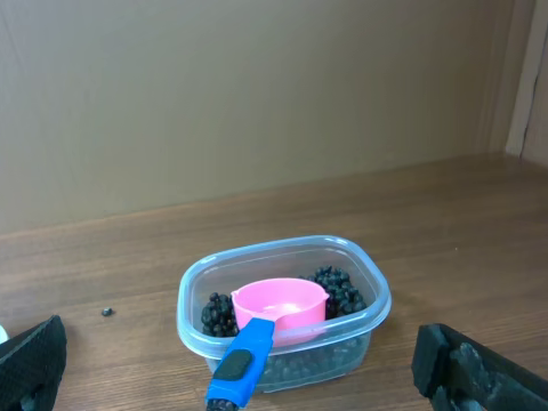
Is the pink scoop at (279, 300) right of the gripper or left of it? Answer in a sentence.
Measured against the claw, the pink scoop at (279, 300) lies right.
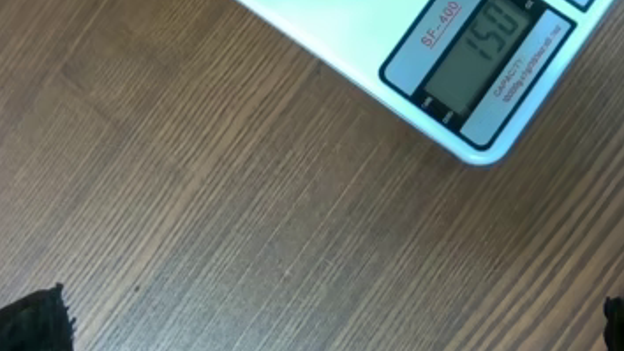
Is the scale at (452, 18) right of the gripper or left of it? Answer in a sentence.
Measured against the claw, the scale at (452, 18) lies right.
